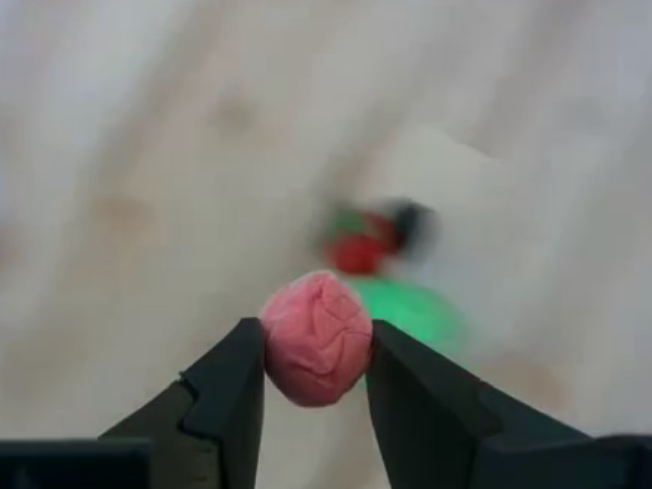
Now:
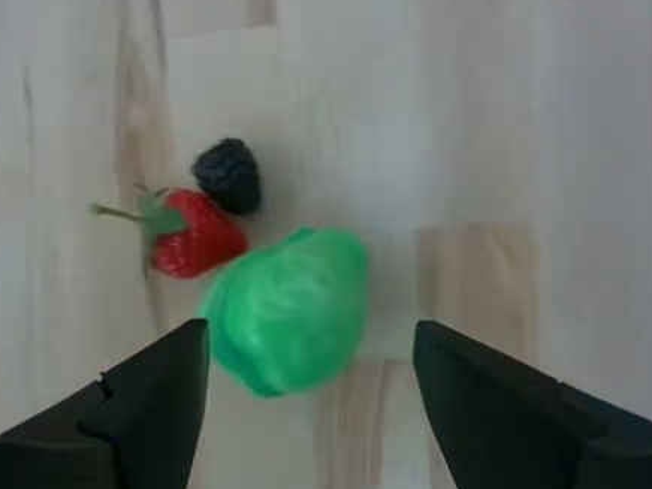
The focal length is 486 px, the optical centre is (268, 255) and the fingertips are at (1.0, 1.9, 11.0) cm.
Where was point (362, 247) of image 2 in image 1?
[451, 327]
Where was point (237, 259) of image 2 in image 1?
[369, 278]
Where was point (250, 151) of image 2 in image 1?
[428, 219]
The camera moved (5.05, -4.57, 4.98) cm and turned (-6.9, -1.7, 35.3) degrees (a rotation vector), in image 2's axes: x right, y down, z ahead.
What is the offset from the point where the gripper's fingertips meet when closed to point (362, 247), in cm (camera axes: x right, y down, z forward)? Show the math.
Same point in image 1: (451, 327)
Lens distortion: small
Without the rotation = (451, 327) rotated by (6.9, 1.7, -35.3) degrees = (458, 147)
Disparity in y = 147 - 247 = -100 px
Pixels from centre = 147 - 255 = -108 px
Depth = (focal length * move down - pixels from centre * move ahead) / disparity = (486 * (-4.57) - (-108) * 4.98) / (-100) = (-2221.02 - (-537.84)) / (-100) = -1683.18 / (-100) = 16.8 cm
Right of the camera = (x - centre x) * depth / focal length = (362 - 268) * 16.8 / 486 = 3.2 cm
Down from the camera = (y - centre y) * depth / focal length = (247 - 255) * 16.8 / 486 = -0.3 cm
From the fingertips = (right, down, depth) - fingertips = (3.2, -0.3, 16.8) - (1.0, 1.9, 11.0) = (2.2, -2.2, 5.8) cm
Is that point where the fingertips would close? no
